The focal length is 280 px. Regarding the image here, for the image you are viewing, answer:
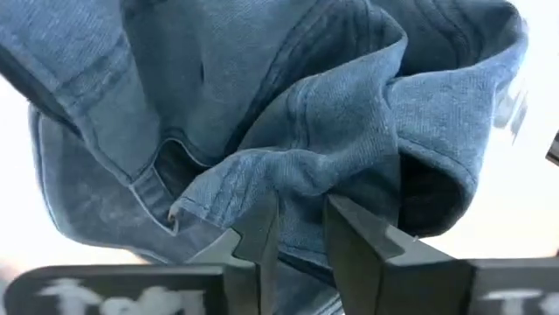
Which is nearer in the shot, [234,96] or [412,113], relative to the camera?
[412,113]

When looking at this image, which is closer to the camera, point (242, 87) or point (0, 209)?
point (242, 87)

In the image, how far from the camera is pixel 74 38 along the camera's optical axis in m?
0.090

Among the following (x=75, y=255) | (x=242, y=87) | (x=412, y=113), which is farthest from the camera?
(x=75, y=255)

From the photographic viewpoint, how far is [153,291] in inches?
1.30

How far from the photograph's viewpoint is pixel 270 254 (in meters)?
0.078

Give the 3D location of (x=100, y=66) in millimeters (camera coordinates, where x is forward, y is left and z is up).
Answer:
(98, 63, 31)

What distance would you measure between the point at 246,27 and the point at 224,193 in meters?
0.069

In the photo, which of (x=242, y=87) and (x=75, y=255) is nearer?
(x=242, y=87)

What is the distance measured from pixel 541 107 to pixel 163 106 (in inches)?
12.33

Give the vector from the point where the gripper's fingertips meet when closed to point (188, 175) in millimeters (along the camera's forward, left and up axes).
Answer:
(35, 57, 9)

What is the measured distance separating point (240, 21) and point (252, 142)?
0.050 m

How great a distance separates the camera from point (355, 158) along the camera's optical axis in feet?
0.303

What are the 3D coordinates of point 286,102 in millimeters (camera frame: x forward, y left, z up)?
(111, -3, 21)

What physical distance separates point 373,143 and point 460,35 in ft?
0.245

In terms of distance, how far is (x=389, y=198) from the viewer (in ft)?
0.321

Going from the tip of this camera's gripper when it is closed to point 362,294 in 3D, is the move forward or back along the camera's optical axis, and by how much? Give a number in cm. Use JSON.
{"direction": "back", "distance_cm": 3.8}

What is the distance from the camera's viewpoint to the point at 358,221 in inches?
3.04

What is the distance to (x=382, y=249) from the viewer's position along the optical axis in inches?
2.47

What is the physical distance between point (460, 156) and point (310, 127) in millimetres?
49

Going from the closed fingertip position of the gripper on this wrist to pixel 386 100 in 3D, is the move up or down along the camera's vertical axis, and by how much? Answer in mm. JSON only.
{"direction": "up", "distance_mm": 38}

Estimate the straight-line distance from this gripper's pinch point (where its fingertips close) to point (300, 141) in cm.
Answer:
2.5

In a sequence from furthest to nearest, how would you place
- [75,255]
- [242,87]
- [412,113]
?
[75,255]
[242,87]
[412,113]

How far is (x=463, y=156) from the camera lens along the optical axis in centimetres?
8.5

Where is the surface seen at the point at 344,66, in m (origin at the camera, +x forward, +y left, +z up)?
(0.106, -0.024, 0.034)

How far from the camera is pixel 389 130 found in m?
0.089

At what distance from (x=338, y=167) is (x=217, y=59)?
72 mm
